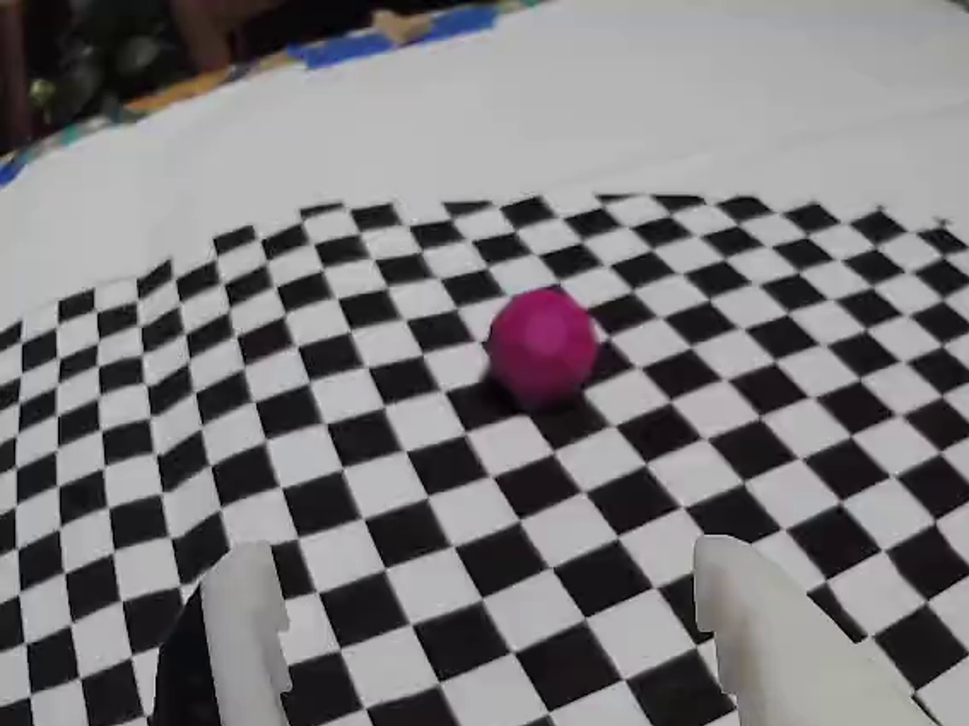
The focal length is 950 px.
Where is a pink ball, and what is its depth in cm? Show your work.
Pixel: (540, 345)
Edge pixels: (504, 308), (580, 384)
Size in pixels = sqrt((580 - 504)**2 + (384 - 308)**2) = 107 px
Real size ~ 3.3 cm
Depth = focal length * real size / size in pixels = 950 * 3.3 / 107 = 29.3 cm
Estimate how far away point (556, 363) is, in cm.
27.7
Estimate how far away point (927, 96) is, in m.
0.48
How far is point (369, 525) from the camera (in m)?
0.25
